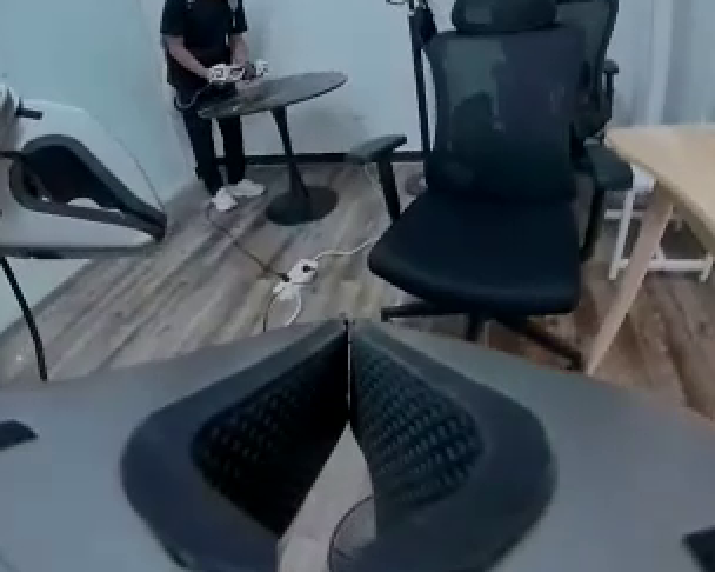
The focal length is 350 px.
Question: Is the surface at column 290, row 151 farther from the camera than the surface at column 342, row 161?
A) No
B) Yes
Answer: A)

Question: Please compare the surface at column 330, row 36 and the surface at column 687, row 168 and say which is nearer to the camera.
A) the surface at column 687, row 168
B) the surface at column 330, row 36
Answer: A)

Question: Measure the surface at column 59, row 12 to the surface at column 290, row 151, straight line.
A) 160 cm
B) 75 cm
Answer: A)

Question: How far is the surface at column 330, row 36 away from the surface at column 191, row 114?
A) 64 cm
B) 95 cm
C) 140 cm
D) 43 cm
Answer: B)

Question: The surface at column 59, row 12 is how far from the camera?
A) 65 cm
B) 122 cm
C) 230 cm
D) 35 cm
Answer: B)

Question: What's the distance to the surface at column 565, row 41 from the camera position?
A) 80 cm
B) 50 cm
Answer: A)

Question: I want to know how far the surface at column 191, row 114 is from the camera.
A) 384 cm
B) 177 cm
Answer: B)

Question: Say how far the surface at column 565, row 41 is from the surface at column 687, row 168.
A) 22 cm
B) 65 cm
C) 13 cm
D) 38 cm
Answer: B)

